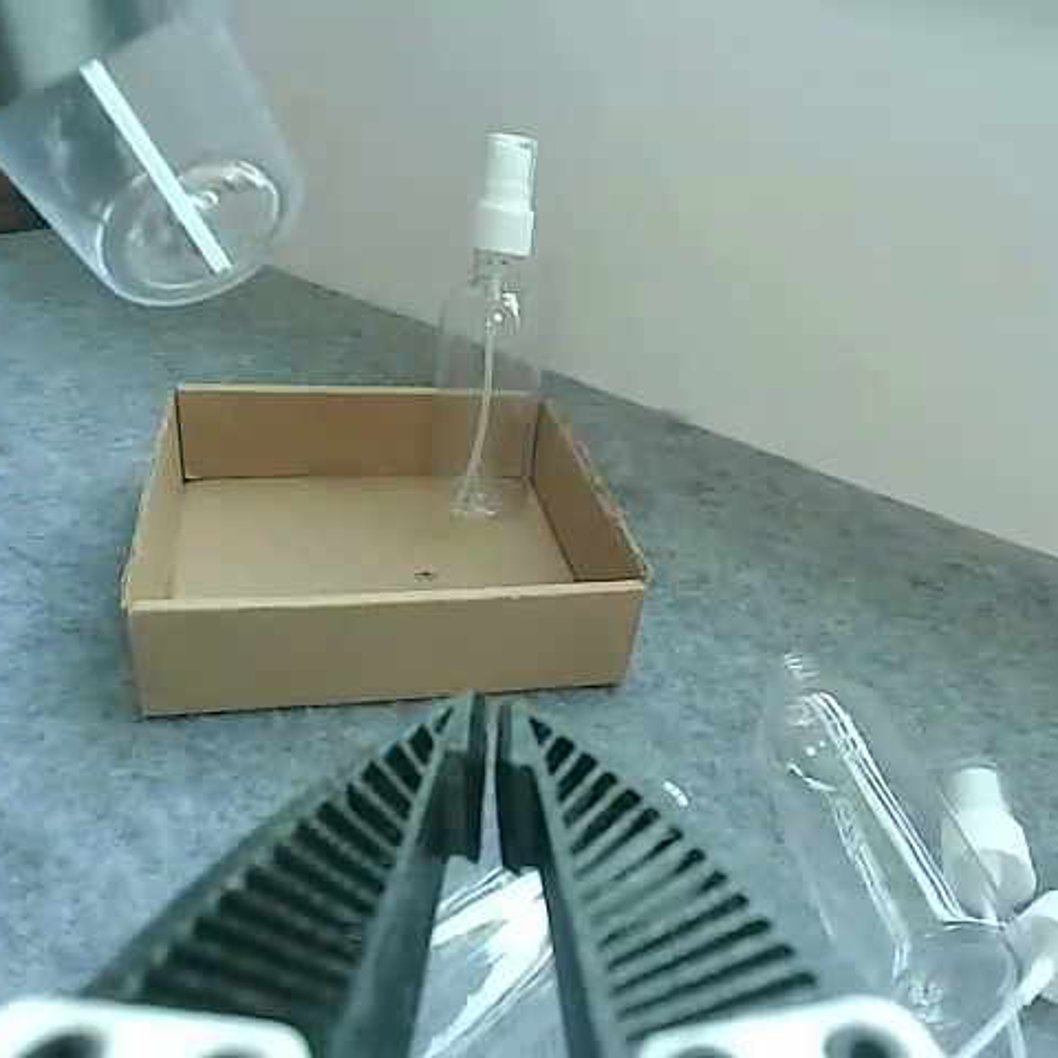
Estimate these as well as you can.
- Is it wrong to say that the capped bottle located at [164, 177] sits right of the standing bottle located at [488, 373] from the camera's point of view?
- Yes.
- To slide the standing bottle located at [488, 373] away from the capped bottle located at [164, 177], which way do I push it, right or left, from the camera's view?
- Right.
